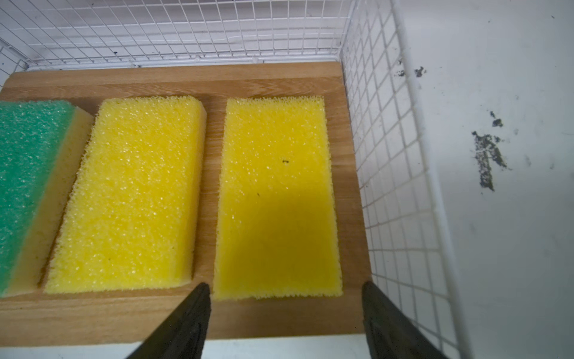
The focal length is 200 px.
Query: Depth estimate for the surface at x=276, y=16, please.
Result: 0.158m
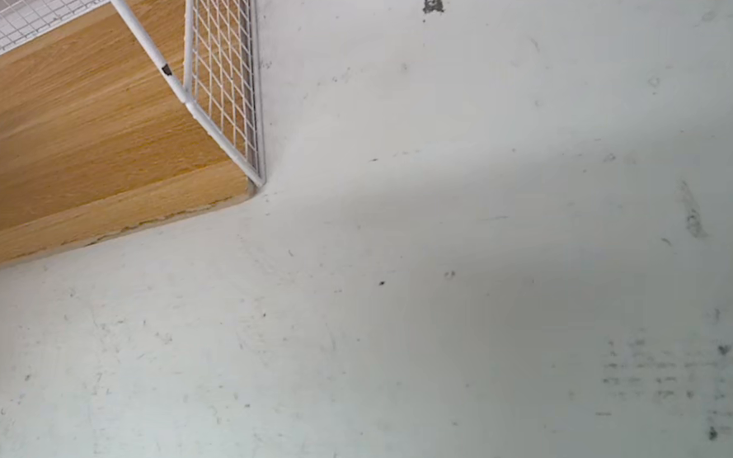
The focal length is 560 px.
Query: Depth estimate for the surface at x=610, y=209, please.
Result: 0.252m
